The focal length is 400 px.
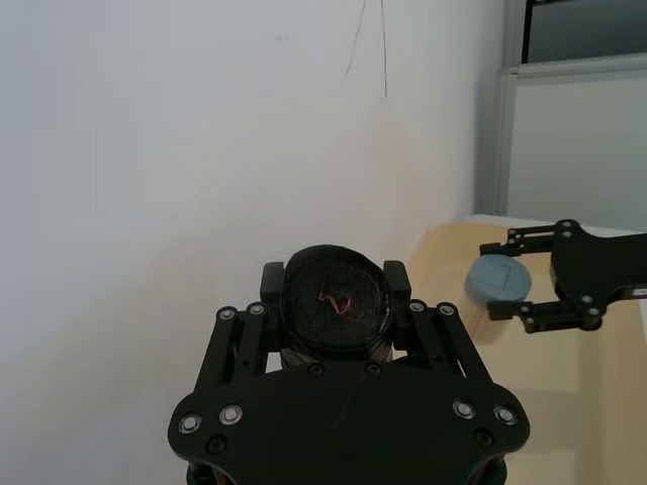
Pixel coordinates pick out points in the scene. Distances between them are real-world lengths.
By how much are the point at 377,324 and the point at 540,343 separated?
1.398 feet

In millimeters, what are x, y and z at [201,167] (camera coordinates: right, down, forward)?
(-63, -40, 209)

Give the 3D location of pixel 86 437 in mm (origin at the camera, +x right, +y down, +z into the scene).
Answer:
(-100, 82, 167)

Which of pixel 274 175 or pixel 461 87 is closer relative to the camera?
pixel 274 175

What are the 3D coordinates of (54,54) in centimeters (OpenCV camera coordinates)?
(-9.4, -6.7, 13.8)

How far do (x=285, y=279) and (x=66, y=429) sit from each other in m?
0.11

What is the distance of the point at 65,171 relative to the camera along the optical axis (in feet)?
0.49

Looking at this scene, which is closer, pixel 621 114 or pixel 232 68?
pixel 232 68

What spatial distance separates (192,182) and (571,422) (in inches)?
16.68

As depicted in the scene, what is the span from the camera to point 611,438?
14.10 inches

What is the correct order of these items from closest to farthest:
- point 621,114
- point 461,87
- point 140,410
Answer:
point 140,410 → point 461,87 → point 621,114

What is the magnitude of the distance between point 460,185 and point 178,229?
63.9 cm

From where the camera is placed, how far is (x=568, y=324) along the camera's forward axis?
11.15 inches

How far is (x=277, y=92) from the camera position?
252 millimetres

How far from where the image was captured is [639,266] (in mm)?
276

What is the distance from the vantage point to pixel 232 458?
89 mm

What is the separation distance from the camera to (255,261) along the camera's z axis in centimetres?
26.1

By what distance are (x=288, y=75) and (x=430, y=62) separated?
307mm

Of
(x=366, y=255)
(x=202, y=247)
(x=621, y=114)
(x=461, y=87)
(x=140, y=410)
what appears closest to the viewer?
(x=140, y=410)

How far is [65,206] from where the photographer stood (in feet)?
0.49

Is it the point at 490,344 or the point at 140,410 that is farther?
the point at 490,344

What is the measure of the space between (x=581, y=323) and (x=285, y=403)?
0.26 meters

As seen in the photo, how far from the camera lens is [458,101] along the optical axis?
635 millimetres
